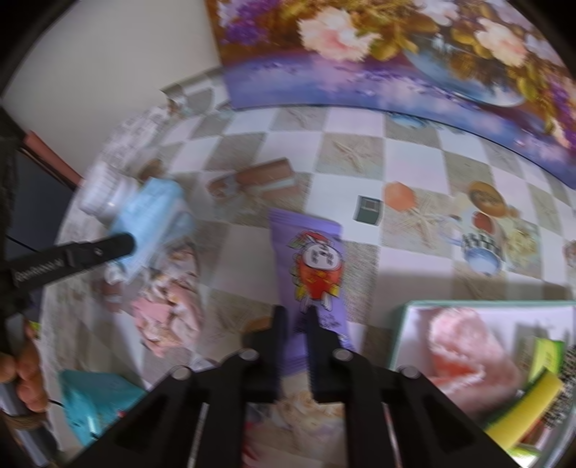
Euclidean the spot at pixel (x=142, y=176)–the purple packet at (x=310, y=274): 31 centimeters
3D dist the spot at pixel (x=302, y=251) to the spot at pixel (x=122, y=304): 23 centimeters
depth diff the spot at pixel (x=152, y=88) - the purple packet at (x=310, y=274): 20 centimeters
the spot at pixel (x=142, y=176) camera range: 27 centimeters
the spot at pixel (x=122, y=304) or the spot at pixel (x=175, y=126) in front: the spot at pixel (x=122, y=304)
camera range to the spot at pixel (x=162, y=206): 15 centimeters
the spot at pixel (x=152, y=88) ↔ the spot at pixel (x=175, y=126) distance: 20 centimeters
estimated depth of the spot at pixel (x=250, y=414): 14 centimeters
